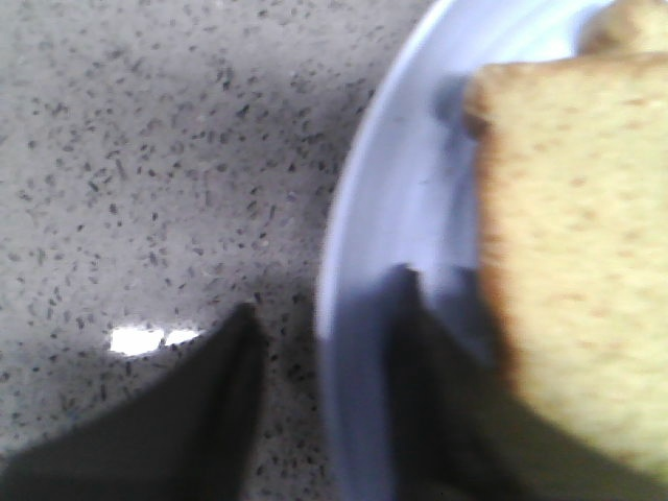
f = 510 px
**Which is farther out, point (651, 227) or point (158, 120)?
A: point (651, 227)
B: point (158, 120)**
B: point (158, 120)

**distance from camera to point (64, 288)?
A: 5.2 inches
B: 1.3 inches
C: 0.7 inches
D: 2.6 inches**
A: 5.2 inches

**Q: distance between point (101, 111) and point (117, 56)?**
0.6 inches.

**how much farther is point (236, 70) compared to point (479, 272)
A: 3.6 inches
B: 1.7 inches
C: 0.4 inches
D: 0.8 inches**
D: 0.8 inches

**Compute the depth of point (117, 56) in camera coordinates.
A: 1.5 inches
B: 2.8 inches
C: 10.1 inches
D: 5.3 inches**
D: 5.3 inches

**For this image, determine the depth of point (101, 111).
A: 2.0 inches
B: 5.3 inches
C: 3.2 inches
D: 1.2 inches**
B: 5.3 inches

**What's the length of the vector from point (479, 272) to point (64, 288)?
A: 2.6 inches
B: 4.1 inches**
B: 4.1 inches

